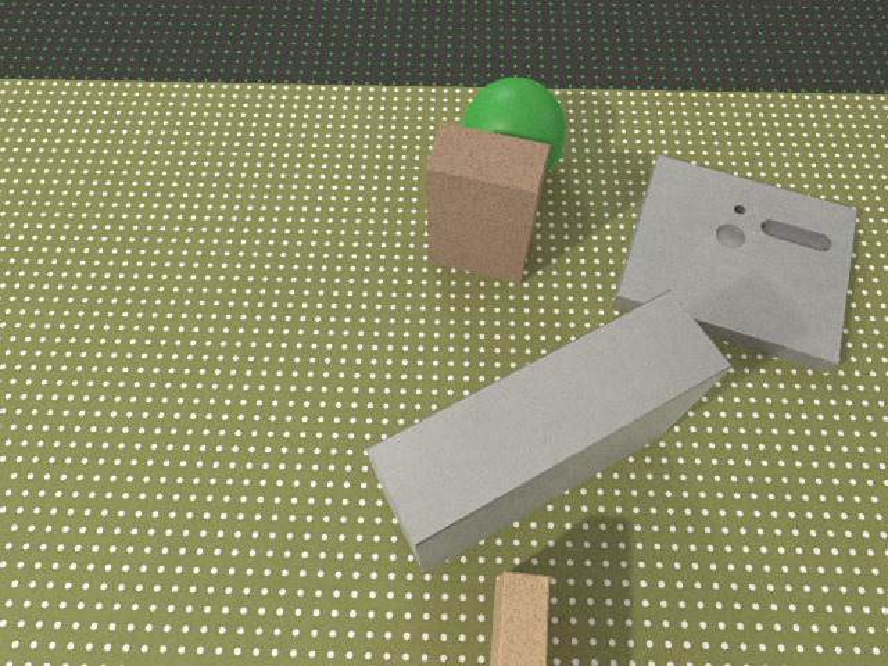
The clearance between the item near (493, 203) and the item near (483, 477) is 8.0 centimetres.
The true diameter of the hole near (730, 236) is 1.8 centimetres.
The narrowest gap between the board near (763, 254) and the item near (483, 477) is 4.5 centimetres.
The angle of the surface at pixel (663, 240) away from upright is 90 degrees.
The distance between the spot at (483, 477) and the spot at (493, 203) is 15.5 centimetres.
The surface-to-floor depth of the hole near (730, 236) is 0.6 centimetres.
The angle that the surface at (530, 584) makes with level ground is 0 degrees.
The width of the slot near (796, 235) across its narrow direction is 1.3 centimetres.
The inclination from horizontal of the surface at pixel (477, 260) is 90 degrees.
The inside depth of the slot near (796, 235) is 0.9 centimetres.
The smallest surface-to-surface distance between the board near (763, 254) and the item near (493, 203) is 5.8 centimetres.
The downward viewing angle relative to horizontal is 64 degrees.
